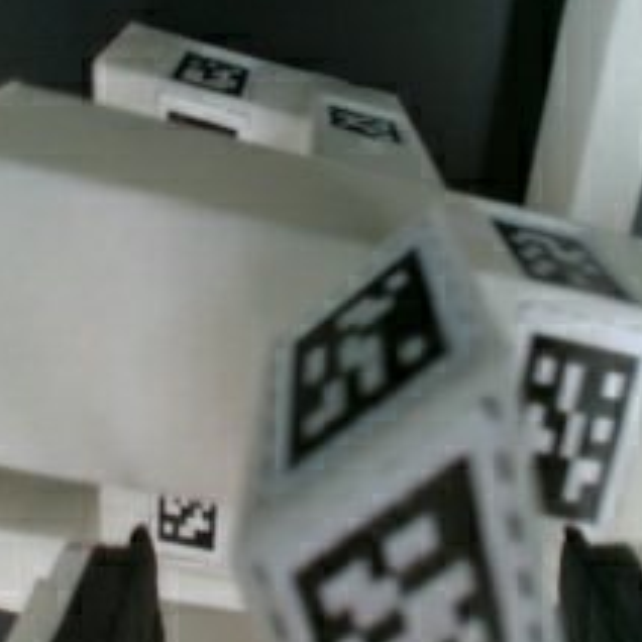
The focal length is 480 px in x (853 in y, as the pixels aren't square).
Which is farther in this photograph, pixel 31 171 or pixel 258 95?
pixel 258 95

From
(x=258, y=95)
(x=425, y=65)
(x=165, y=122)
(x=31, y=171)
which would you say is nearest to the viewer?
(x=31, y=171)

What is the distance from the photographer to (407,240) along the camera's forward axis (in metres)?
0.070

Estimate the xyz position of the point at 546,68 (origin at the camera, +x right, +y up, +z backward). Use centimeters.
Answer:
(7.9, 5.0, -16.6)

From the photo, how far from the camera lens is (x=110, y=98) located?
0.134 meters

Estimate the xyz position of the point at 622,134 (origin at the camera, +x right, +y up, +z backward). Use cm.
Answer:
(8.9, 3.1, -14.1)

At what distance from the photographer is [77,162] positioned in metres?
0.075

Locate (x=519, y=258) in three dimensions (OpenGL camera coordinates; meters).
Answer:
(0.036, 0.006, -0.087)

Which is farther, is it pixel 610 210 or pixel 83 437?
pixel 610 210

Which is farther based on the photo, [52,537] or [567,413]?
[52,537]

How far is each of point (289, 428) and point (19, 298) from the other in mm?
47

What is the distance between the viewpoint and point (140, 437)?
3.20 inches

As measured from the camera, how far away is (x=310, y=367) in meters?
0.065

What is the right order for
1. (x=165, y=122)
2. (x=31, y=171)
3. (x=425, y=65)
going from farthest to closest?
(x=425, y=65), (x=165, y=122), (x=31, y=171)

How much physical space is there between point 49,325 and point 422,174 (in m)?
0.081

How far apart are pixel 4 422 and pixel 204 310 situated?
0.036 metres

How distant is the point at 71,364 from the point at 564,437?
8.4 cm

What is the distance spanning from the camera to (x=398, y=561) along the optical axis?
0.051m

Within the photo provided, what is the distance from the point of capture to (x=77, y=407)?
8.0 cm

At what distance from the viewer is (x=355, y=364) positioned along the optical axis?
2.36 inches

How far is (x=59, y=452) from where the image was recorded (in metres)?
0.082

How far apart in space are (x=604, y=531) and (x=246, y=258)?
0.237ft
